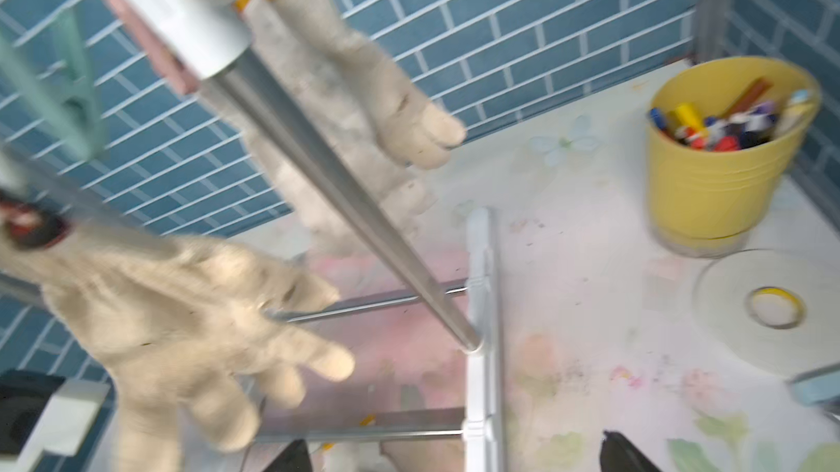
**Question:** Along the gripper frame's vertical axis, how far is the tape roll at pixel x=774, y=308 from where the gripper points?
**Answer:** Down: 4.2 in

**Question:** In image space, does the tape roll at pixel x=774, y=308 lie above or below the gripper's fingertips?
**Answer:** Above

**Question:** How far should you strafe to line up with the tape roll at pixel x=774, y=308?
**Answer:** Right: 12.2 in

